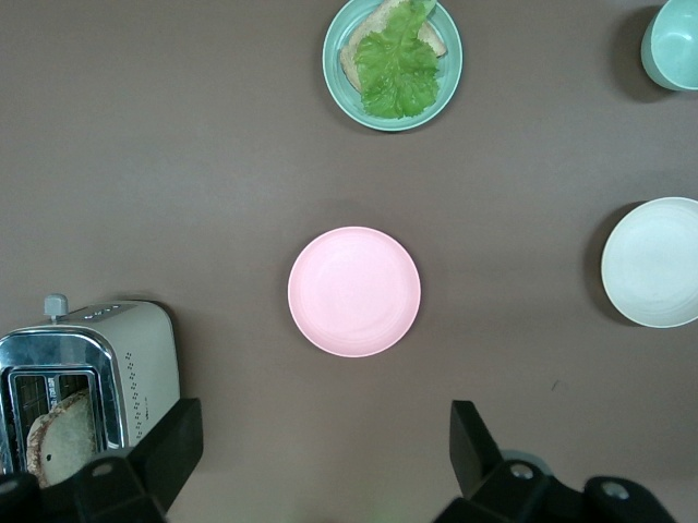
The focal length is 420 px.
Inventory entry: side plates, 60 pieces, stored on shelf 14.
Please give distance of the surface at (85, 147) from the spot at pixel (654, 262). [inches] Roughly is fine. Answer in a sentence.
I get 35 in.
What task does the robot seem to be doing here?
It seems to be making a sandwich with toasted bread and lettuce.
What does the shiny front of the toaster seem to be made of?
Polished metal
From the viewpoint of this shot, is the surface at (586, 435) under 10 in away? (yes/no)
no
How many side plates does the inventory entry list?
60 pieces
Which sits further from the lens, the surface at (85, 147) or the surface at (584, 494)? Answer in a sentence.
The surface at (85, 147) is the farther one.
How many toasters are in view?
There is one toaster.
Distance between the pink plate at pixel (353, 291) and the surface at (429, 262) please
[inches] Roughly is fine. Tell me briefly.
Close to 5 in.
